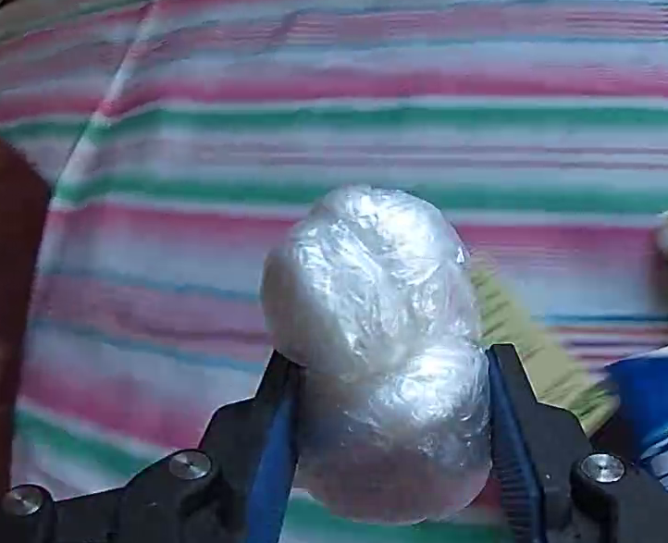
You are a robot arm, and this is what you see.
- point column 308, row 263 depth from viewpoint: 11.1cm
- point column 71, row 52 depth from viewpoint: 39.6cm
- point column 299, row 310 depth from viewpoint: 11.0cm
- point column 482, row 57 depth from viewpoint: 26.5cm
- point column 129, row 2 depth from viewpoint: 39.7cm
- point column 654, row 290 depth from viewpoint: 19.1cm
